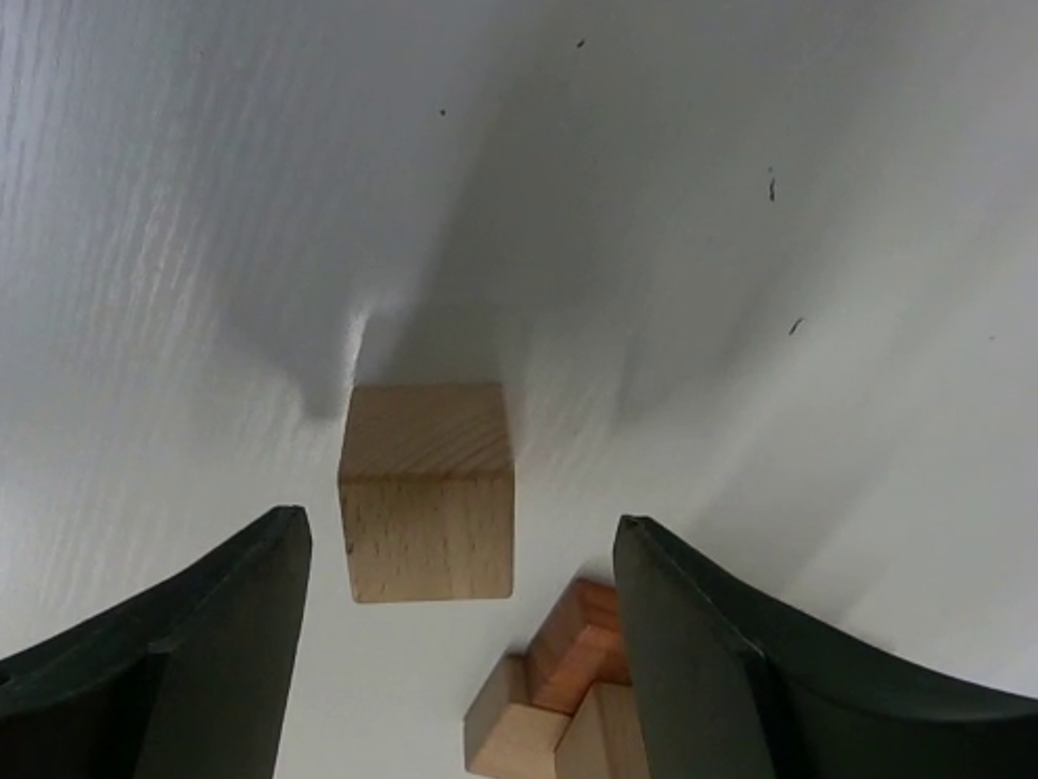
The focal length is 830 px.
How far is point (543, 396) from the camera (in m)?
0.163
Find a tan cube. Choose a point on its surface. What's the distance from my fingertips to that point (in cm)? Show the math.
Where the fingertips would meet: at (453, 534), depth ≈ 14.9 cm
Tan cube: at (427, 461), depth ≈ 13.9 cm
Ahead = object depth − fingertip depth = 13.9 − 14.9 = -1.0 cm
Right of the fingertips ≈ -0.4 cm
Down from the fingertips ≈ -1.4 cm
Total distance = √(ahead² + right² + down²) = √((-1.0)² + (-0.4)² + (-1.4)²) = 1.8 cm
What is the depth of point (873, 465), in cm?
17.6
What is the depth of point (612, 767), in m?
0.170
